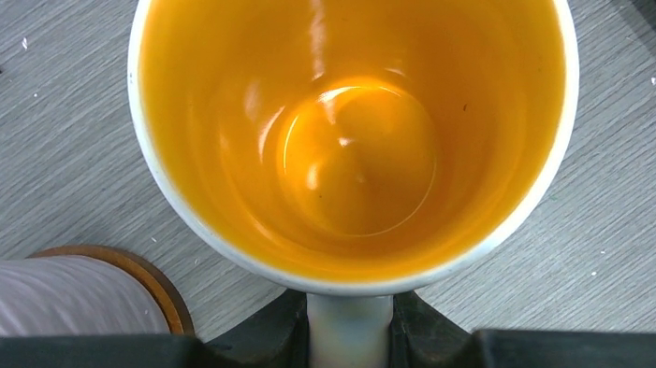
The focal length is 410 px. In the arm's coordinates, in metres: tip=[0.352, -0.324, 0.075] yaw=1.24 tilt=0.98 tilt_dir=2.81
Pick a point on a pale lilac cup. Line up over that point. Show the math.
Pale lilac cup: pixel (45, 294)
Going straight down, the gripper lands at: (350, 275)
Gap right in the picture ~ -0.106 m
Gap up in the picture ~ -0.007 m
Picture right, in the arm's axes = (cos(yaw), sin(yaw)) = (cos(1.24), sin(1.24)) = (0.325, 0.946)
Picture up, in the arm's axes = (-sin(yaw), cos(yaw)) = (-0.946, 0.325)
Move = gap right * picture right + gap up * picture up = -0.106 * (0.325, 0.946) + (-0.007) * (-0.946, 0.325) = (-0.028, -0.103) m
Target = tip + move = (0.352, -0.324) + (-0.028, -0.103) = (0.324, -0.427) m
Distance to move = sqrt((-0.028)**2 + (-0.103)**2) = 0.107 m
Already lined up (within 0.02 m)? 0.107 >= 0.02, so no
